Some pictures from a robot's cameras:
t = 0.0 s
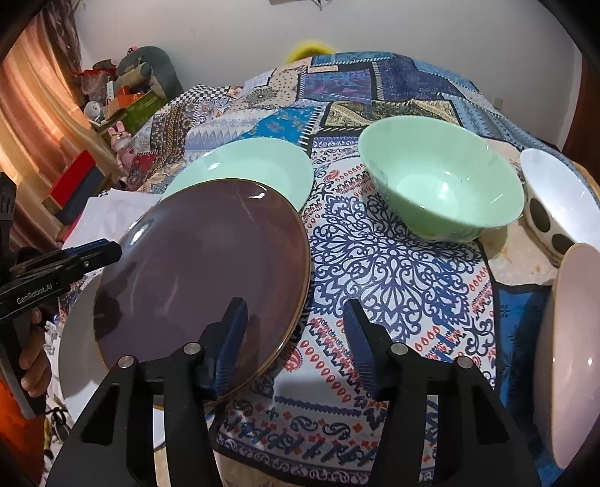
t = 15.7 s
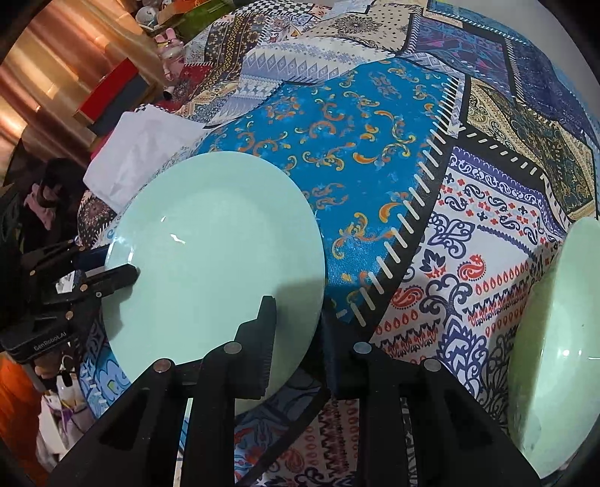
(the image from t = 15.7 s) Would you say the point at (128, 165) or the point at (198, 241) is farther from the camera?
The point at (128, 165)
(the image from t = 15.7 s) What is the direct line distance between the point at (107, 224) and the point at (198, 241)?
43.6 centimetres
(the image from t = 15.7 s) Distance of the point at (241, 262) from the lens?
13.6 centimetres
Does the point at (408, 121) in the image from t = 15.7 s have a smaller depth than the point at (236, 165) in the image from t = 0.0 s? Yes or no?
Yes
